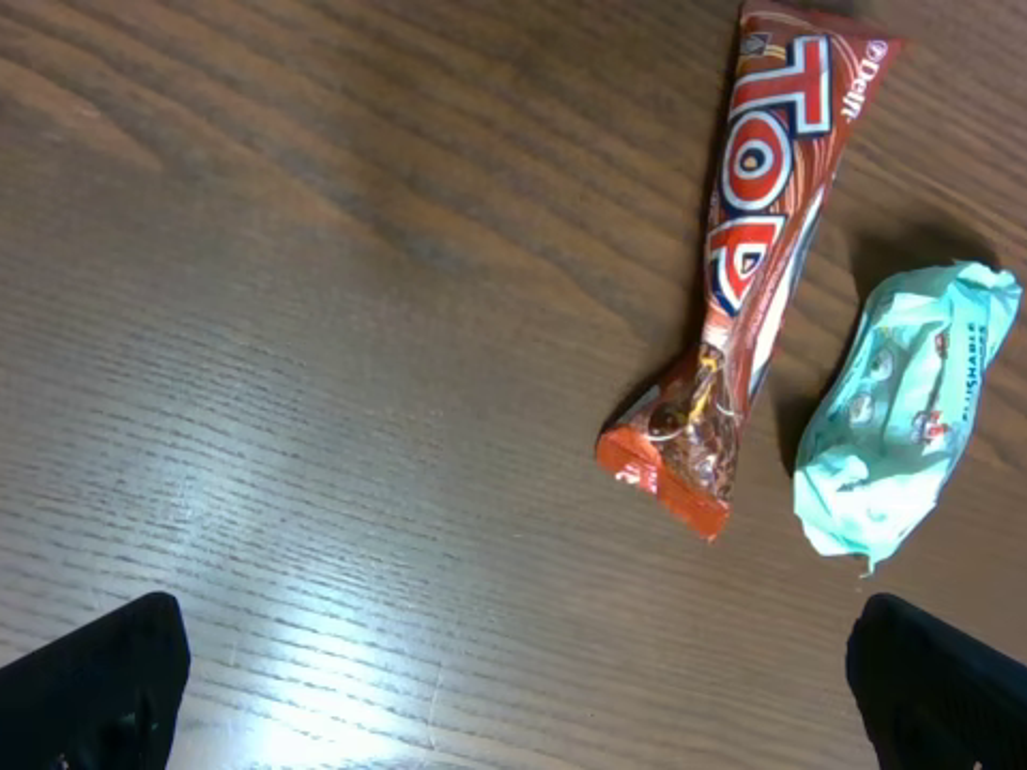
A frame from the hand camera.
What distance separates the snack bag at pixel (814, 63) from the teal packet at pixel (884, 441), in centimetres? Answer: ~12.9 cm
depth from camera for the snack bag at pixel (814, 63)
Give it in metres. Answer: ~0.214 m
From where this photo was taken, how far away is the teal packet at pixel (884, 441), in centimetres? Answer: ~24.3 cm
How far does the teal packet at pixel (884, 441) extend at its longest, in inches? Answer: ~4.5 in
